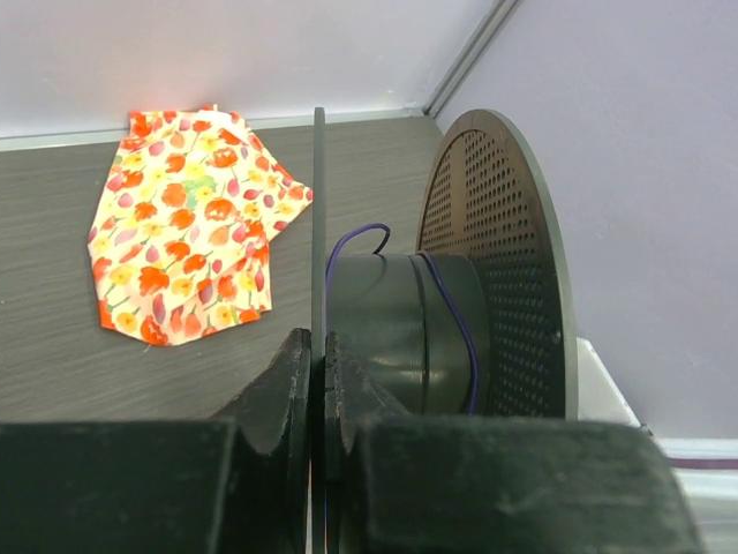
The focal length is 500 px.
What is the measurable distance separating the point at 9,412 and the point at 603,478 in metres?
0.63

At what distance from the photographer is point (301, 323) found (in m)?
0.70

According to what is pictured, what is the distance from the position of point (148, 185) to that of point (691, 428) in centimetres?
90.7

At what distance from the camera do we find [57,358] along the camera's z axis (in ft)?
1.79

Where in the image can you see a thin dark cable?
(474, 366)

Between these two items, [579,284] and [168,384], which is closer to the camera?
[168,384]

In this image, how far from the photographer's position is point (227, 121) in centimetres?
76.4

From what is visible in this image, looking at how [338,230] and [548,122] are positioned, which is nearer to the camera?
[338,230]

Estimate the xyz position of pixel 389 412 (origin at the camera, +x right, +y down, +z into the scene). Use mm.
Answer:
(3, 23, 84)

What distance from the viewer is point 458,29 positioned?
92.9cm

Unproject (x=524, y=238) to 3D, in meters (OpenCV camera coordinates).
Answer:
(0.046, -0.011, 0.153)

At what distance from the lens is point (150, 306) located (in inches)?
23.22

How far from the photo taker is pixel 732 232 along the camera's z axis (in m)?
0.72

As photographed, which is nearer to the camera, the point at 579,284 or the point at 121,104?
the point at 121,104

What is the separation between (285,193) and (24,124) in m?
0.38

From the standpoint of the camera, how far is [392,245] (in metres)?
0.85

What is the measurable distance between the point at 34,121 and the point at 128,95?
0.444 feet

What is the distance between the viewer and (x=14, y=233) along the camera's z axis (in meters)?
0.59
